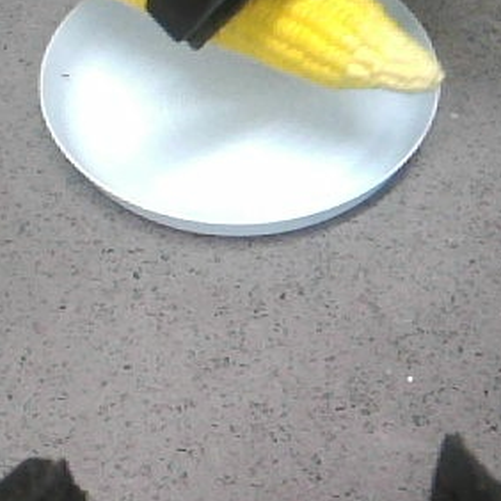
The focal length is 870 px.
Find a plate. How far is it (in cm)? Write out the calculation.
Position in the image: (208, 141)
Opposite edges: (42, 84), (385, 181)
Size in the image = sqrt((385 - 42)^2 + (181 - 84)^2) = 356 px
Physical size ≈ 16.3 cm
Depth = focal length * physical size / size in the image = 870 * 16.3 / 356 = 39.8 cm
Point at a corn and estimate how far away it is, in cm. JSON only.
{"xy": [311, 23], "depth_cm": 33.5}
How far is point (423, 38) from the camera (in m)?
0.422
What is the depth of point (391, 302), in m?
0.355
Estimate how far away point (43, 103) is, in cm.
38.9
